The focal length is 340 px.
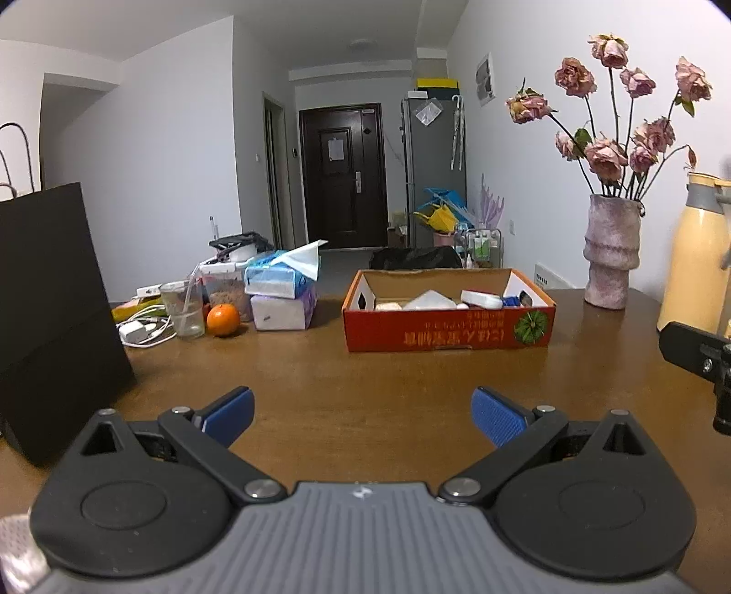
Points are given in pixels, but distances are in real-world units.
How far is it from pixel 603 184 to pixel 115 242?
3.788 m

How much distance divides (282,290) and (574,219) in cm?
118.5

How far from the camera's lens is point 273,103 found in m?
3.396

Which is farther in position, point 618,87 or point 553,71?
point 553,71

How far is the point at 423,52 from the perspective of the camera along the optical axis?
9.866 feet

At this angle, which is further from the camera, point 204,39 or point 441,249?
point 204,39

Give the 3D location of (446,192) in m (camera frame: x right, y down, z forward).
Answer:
(0.679, -0.928, 2.665)

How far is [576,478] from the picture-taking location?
0.054 metres

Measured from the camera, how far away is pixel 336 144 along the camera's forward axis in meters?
4.435

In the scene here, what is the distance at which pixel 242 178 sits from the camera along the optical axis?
8.965ft

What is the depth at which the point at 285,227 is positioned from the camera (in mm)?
3988

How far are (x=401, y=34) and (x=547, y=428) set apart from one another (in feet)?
13.663

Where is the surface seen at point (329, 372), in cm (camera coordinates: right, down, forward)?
(-4.9, 9.5, 47.7)

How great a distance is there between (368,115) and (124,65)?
3.262m

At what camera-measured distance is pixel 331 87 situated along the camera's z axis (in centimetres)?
411.0

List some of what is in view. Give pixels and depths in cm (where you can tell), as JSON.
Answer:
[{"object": "clear cup", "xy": [182, 309]}, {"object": "orange", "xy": [223, 318], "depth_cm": 58.9}, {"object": "small cream block", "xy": [388, 305]}, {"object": "black bag", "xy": [50, 310]}]

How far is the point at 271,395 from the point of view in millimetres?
425

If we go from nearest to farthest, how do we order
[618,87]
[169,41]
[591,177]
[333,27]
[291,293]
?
1. [291,293]
2. [618,87]
3. [591,177]
4. [169,41]
5. [333,27]
